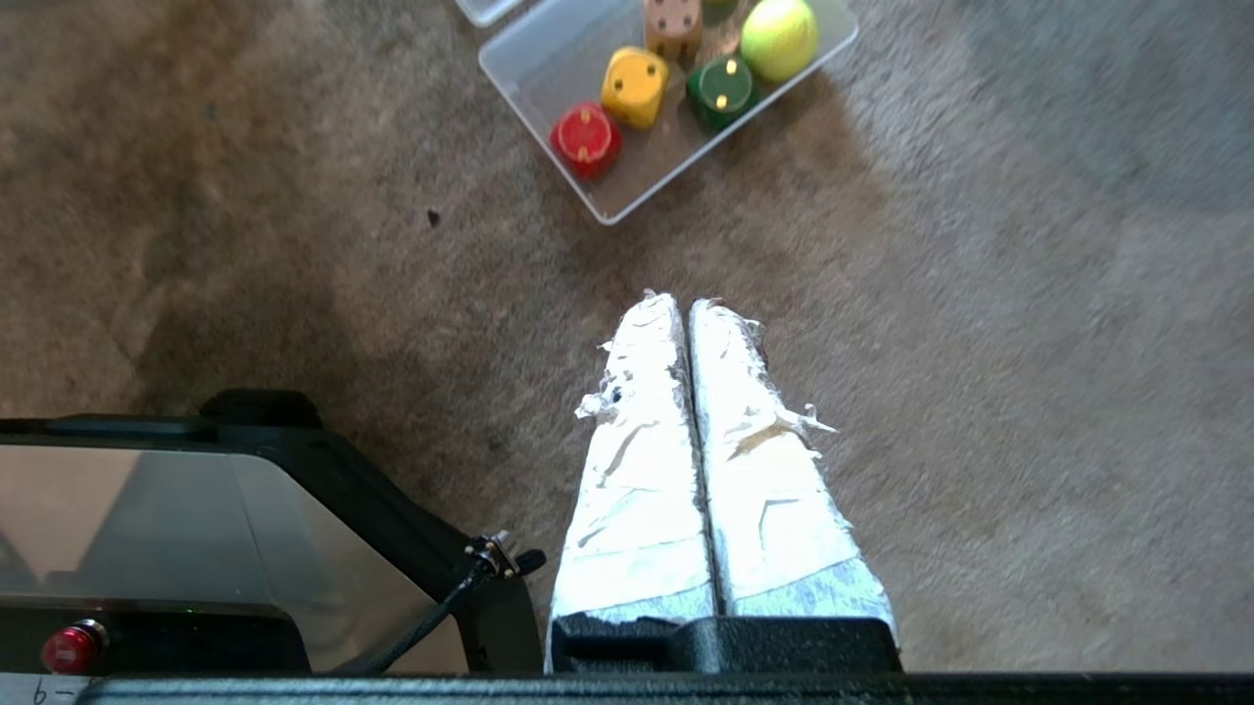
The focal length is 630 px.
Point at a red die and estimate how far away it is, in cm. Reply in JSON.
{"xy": [585, 140], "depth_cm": 54.3}
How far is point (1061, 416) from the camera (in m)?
0.617
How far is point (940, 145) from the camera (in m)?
0.589
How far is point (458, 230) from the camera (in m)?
0.603
